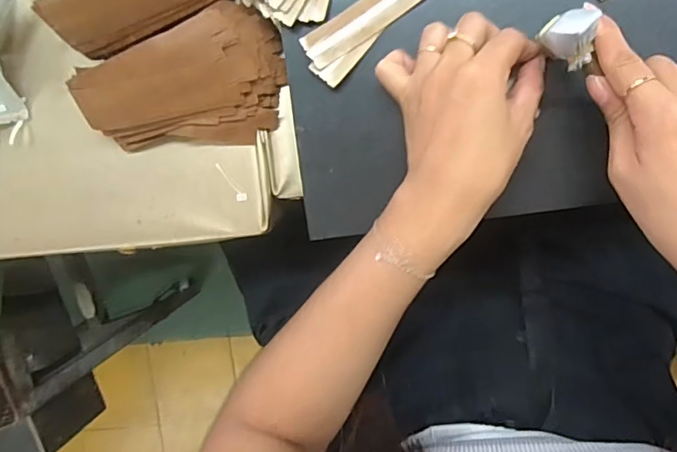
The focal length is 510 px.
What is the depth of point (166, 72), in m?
0.332
